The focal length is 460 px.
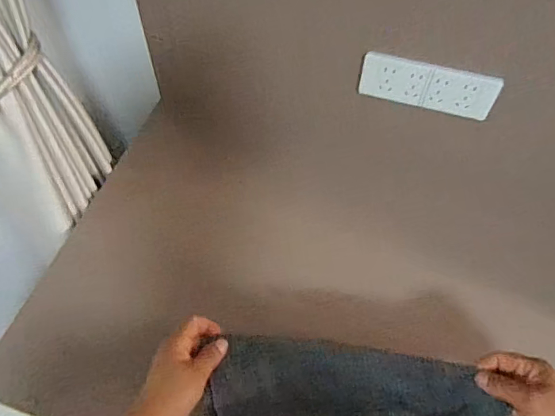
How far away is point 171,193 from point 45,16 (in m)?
0.407

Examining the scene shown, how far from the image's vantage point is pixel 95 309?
2.328ft

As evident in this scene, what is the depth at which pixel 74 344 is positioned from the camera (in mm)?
679

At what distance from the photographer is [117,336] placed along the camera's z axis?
28.27 inches

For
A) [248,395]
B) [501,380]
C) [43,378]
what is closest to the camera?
[501,380]

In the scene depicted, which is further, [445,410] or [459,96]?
[459,96]

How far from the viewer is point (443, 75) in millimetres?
661

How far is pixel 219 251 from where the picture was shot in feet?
2.690

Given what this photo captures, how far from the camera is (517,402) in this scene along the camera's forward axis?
1.464 ft

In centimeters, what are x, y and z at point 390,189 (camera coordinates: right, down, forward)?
(20.4, -3.4, 82.8)

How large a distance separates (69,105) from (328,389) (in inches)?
20.96

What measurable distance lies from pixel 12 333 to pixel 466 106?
28.55 inches

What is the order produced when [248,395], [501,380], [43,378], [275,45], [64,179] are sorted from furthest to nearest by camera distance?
[275,45] → [64,179] → [43,378] → [248,395] → [501,380]

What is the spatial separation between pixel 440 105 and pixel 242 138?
0.335 m

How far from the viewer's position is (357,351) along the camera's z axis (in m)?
0.516

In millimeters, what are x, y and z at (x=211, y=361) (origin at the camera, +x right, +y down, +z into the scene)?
(-69, 161, 483)

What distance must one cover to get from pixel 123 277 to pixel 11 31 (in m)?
0.385

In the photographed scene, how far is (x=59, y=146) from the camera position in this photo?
67.6 centimetres

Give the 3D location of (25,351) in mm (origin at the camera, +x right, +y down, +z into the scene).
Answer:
(-348, 199, 635)

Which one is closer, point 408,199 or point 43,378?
point 43,378

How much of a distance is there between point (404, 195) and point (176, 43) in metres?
0.469

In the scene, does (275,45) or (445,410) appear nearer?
(445,410)

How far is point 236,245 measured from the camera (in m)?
0.831
